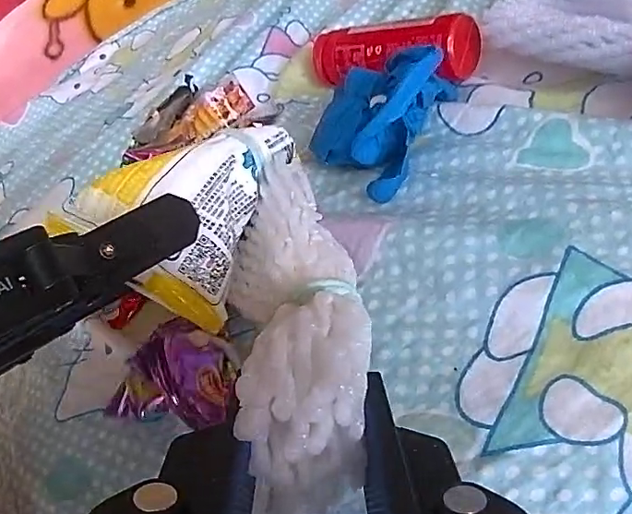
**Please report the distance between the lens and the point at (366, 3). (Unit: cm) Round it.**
33 centimetres.

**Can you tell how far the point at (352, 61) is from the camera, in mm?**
Approximately 279 millimetres.

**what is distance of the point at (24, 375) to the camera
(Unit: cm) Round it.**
Estimated at 25 centimetres.

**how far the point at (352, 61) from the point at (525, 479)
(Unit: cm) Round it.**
~22 centimetres

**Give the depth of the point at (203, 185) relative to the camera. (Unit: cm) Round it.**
18 centimetres.

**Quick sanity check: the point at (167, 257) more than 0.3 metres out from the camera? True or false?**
False.

